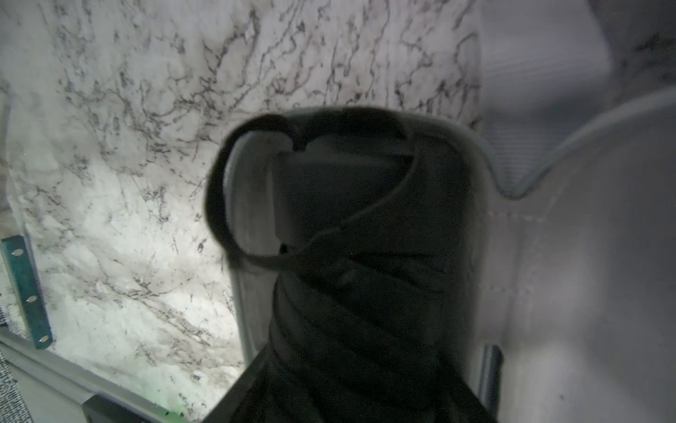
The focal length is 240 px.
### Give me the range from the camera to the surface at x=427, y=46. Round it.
~7 centimetres.

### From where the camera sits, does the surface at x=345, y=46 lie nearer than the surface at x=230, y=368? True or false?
True.

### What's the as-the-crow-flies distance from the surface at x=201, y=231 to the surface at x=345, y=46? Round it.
~11 centimetres.

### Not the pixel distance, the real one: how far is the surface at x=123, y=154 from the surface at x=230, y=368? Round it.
~13 centimetres.

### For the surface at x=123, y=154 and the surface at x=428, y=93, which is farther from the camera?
The surface at x=123, y=154.

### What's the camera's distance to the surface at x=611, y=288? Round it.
~7 centimetres.

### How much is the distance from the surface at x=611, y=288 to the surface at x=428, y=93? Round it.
~8 centimetres.

